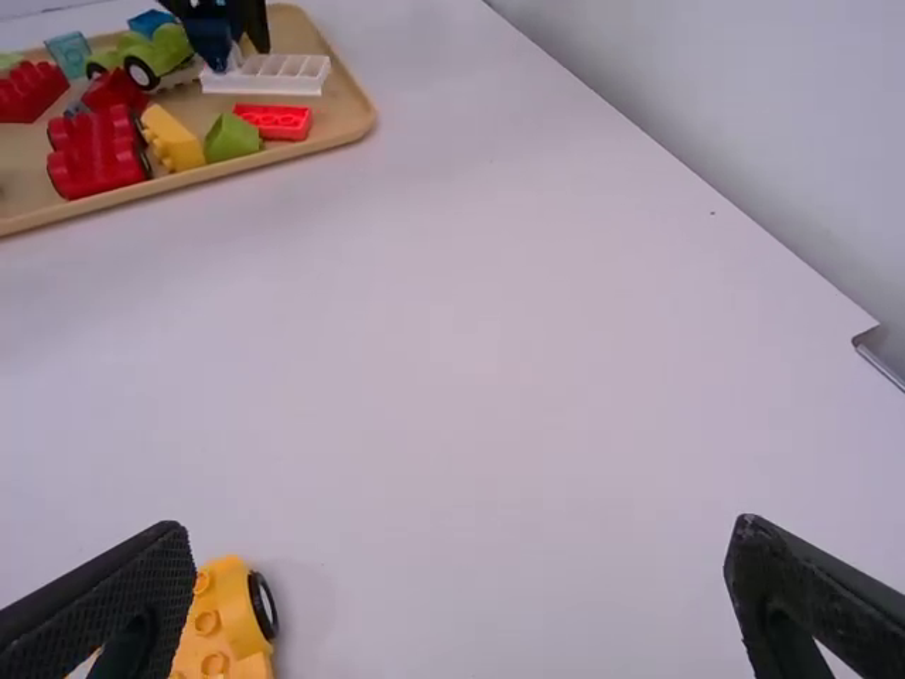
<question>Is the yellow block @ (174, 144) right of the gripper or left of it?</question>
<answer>left</answer>
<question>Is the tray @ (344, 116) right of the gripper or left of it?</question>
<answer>left</answer>
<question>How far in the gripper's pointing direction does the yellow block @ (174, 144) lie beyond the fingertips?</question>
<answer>~35.2 cm</answer>
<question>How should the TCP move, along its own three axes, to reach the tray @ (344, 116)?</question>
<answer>left: 9.4 cm, then up: 4.4 cm, then forward: 42.7 cm</answer>
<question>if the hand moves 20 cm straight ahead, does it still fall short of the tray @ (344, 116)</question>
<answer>yes</answer>
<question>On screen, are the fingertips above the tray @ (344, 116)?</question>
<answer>no</answer>
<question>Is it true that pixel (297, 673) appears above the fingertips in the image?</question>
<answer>no</answer>
